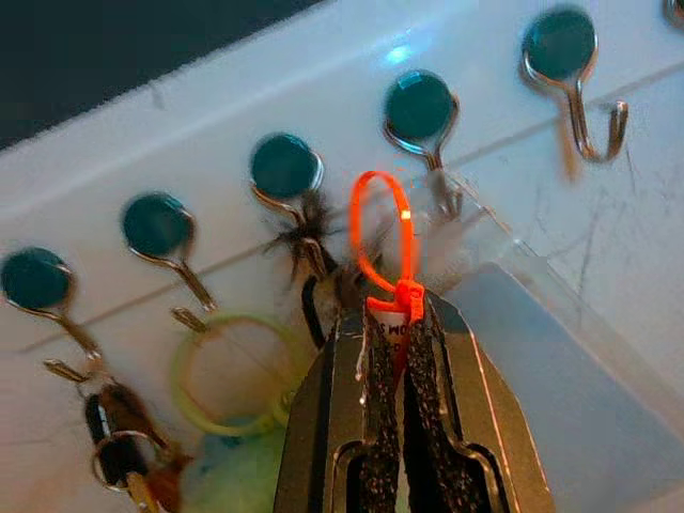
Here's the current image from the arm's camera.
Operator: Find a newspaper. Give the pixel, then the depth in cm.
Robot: This image doesn't seem to have a newspaper in it.
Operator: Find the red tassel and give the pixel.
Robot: This image doesn't seem to have a red tassel in it.
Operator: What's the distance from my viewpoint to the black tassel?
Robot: 13.9 cm from the camera.
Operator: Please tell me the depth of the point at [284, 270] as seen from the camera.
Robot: I'd estimate 14.3 cm.
